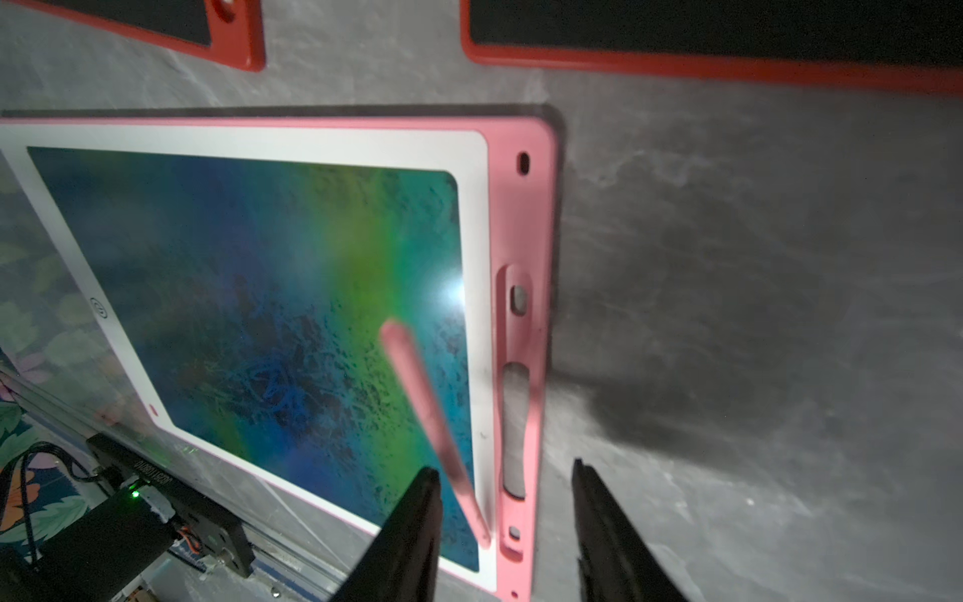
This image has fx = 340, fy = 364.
Is the gap between the fingertips and the pink stylus at (399, 345) smaller than 9 cm?
yep
Determine the lateral and vertical displacement of the end effector required to align it with the red-framed tablet at (215, 30) in the gripper's frame. Reply in plain English.
Needs 7.7 cm left and 10.8 cm up to point at the red-framed tablet at (215, 30).
how far till the fingertips are even with the red-framed tablet at (215, 30)
Tell me briefly.
5.2 cm along the approach axis.
